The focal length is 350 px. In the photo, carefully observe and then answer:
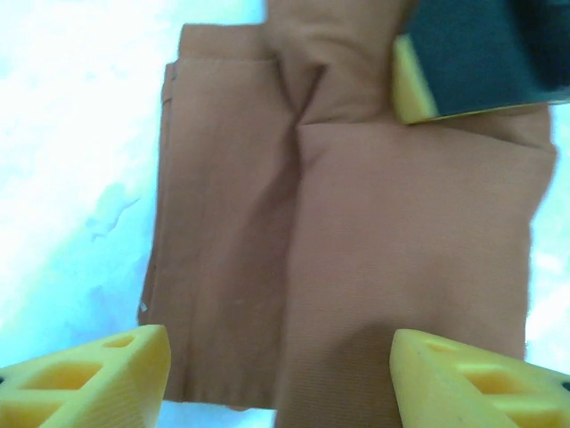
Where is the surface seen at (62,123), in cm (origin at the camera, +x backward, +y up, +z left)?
(-26.3, 7.1, 16.4)

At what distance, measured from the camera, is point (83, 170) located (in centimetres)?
25.2

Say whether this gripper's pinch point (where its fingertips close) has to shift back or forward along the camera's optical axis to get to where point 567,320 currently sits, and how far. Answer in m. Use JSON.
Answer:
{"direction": "forward", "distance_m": 0.085}

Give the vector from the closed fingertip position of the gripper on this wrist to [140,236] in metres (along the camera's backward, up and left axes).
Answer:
(-0.139, 0.021, 0.093)

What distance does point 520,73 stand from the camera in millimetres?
102

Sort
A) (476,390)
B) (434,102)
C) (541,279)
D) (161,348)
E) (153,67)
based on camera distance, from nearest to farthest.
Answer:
(476,390)
(161,348)
(434,102)
(541,279)
(153,67)

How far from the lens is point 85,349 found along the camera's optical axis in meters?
0.076

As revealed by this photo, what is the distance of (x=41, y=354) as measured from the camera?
229mm

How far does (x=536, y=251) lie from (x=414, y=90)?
0.121 metres

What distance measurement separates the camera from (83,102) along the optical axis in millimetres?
264

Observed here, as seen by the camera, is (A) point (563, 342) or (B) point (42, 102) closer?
(A) point (563, 342)

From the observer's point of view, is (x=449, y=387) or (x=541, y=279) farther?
(x=541, y=279)

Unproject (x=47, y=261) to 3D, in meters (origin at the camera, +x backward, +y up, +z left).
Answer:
(-0.242, -0.031, 0.162)

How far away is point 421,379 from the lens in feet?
0.248

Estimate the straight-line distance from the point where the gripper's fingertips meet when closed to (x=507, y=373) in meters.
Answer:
0.051

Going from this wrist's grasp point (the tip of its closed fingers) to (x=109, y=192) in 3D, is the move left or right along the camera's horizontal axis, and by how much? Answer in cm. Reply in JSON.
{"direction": "left", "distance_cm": 11.9}

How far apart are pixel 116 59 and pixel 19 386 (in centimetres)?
26.6

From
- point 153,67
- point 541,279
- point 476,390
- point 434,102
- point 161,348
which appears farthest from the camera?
point 153,67

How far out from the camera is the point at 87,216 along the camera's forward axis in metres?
0.243

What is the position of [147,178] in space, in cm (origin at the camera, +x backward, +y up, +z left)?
(-24.0, 2.6, 9.0)

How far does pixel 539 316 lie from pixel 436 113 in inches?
5.13

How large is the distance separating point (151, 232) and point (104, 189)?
50mm

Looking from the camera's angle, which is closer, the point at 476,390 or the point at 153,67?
the point at 476,390

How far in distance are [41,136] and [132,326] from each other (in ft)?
0.538

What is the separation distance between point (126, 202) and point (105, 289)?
5.9cm

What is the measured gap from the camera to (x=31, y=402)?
0.059 m

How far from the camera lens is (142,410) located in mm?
78
